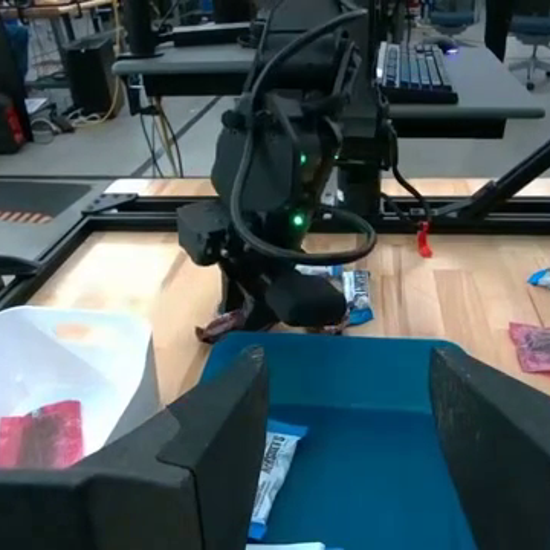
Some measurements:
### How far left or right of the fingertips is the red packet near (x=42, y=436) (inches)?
The left/right gap between the gripper fingers and the red packet near (x=42, y=436) measures 8.3 in to the left.

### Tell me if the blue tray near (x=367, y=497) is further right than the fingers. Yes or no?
yes

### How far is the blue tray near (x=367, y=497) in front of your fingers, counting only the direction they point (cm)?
In the pointing direction, the distance still to close between the jaws and the blue tray near (x=367, y=497) is 16.6 cm.

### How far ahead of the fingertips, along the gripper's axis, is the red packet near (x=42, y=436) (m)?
The forward distance from the fingertips along the gripper's axis to the red packet near (x=42, y=436) is 0.215 m.

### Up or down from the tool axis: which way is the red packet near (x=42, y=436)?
In the end effector's frame, pointing straight at the red packet near (x=42, y=436) requires the gripper to move down.

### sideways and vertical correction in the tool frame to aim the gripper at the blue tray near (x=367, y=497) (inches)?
The alignment correction needed for the blue tray near (x=367, y=497) in the gripper frame is 1.2 in to the right and 7.7 in down.

